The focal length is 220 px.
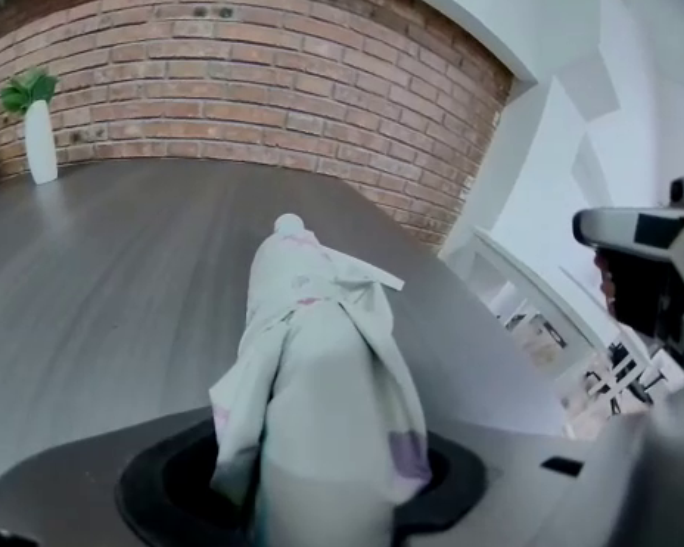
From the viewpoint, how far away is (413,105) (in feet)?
2.259

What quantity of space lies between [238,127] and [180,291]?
633 mm

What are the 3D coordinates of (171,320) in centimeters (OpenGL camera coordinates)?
(-11.6, -3.1, -12.3)

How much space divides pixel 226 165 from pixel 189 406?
621 mm

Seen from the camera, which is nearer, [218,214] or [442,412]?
[442,412]

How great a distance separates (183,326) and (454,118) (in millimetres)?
1051

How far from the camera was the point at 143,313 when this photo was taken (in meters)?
0.118

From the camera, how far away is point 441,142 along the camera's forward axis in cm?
80.0

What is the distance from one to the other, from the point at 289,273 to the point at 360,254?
18.4cm

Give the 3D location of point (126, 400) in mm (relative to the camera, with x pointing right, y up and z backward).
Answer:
(-112, -66, -72)

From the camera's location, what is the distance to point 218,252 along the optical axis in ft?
0.666

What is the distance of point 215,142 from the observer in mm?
554

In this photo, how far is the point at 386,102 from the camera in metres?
0.659

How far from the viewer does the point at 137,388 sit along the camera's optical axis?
8.0 centimetres

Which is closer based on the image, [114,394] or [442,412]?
[114,394]

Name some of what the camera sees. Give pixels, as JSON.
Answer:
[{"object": "plant", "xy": [42, 140]}, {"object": "umbrella", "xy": [317, 391]}]

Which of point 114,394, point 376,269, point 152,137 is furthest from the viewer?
point 152,137

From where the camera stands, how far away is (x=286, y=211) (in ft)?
1.138
